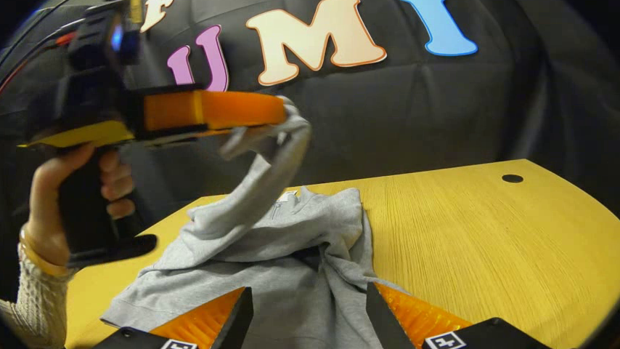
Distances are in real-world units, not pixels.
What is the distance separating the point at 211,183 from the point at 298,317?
2.467ft

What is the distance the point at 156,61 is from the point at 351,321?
110.5cm

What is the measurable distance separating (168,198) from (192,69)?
2.041 feet

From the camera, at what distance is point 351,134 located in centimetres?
67.2

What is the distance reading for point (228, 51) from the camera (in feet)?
2.11

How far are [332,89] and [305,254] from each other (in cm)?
52.9

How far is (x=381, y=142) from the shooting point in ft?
2.18

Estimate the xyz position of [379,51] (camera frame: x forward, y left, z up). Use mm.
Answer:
(586, -206, 418)

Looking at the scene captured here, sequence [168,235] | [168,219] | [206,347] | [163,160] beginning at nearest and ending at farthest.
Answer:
[206,347] → [168,235] → [168,219] → [163,160]

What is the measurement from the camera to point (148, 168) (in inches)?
33.95

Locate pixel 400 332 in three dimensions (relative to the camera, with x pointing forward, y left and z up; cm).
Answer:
(7.9, -4.3, -8.2)

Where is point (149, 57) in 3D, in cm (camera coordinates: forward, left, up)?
(70.4, 68.8, 59.3)

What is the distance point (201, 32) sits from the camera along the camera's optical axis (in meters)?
0.64

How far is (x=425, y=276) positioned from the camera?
0.23 m

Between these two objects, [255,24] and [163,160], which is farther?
[163,160]

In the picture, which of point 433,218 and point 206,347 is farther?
point 433,218

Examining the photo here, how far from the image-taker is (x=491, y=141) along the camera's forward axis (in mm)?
568

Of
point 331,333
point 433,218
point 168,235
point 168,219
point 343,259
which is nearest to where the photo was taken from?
point 331,333

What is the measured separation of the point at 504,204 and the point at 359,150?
44.3cm

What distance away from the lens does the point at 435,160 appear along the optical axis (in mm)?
637

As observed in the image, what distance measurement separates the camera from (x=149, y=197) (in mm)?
899

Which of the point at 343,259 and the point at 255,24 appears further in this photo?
the point at 255,24

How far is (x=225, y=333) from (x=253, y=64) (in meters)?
0.75
